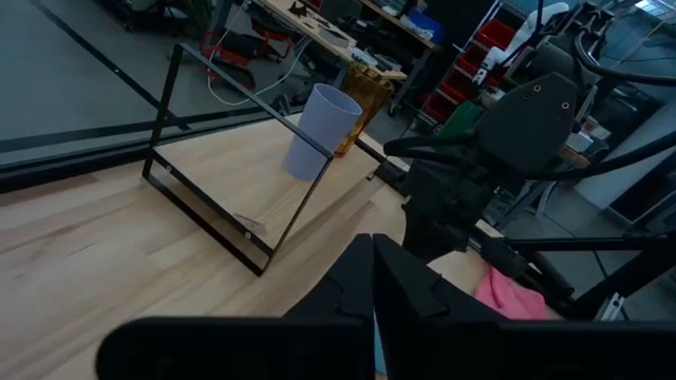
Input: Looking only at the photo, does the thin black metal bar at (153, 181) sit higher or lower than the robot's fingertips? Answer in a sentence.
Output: In the photo, the thin black metal bar at (153, 181) appears higher than the robot's fingertips.
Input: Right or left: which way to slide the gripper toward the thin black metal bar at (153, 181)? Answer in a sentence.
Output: I'm going with left.
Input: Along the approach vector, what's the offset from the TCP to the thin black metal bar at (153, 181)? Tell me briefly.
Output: 31.0 cm from the fingertips.
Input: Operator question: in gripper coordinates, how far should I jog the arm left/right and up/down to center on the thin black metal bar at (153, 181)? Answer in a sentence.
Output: It's 24.6 cm left and 7.6 cm down.
